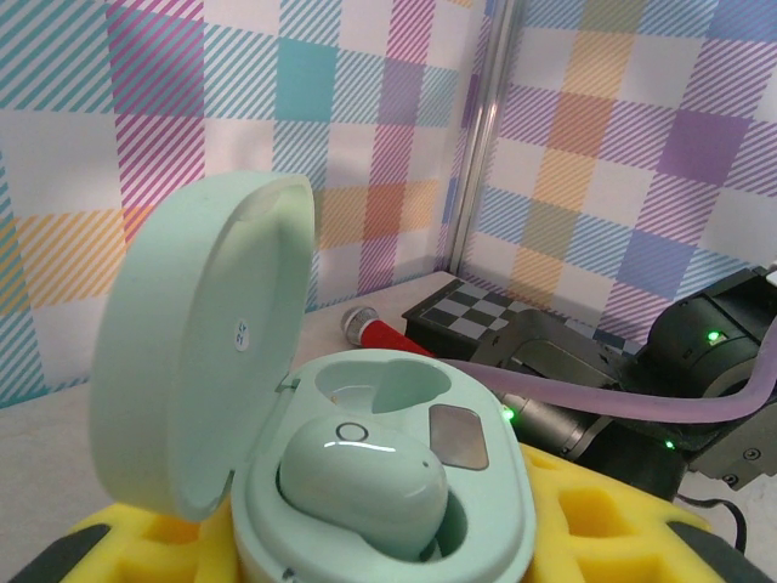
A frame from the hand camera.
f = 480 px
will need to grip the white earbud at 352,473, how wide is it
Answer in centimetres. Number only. 1.3
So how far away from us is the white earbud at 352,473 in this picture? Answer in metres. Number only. 0.056
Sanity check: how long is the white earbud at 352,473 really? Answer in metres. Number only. 0.021
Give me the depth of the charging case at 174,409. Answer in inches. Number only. 1.9
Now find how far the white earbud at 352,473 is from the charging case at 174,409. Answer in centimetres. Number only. 2.1
